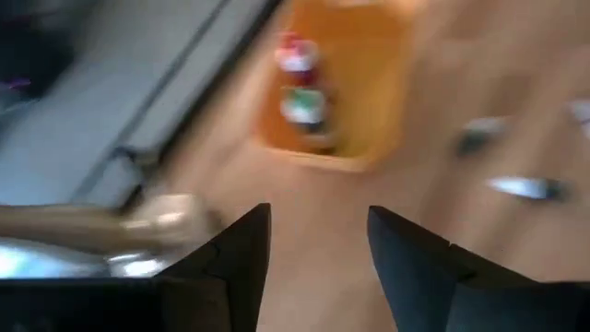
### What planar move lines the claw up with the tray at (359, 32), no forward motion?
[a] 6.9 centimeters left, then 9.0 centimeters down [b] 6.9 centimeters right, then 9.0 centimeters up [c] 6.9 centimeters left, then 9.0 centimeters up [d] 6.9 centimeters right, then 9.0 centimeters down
[b] 6.9 centimeters right, then 9.0 centimeters up

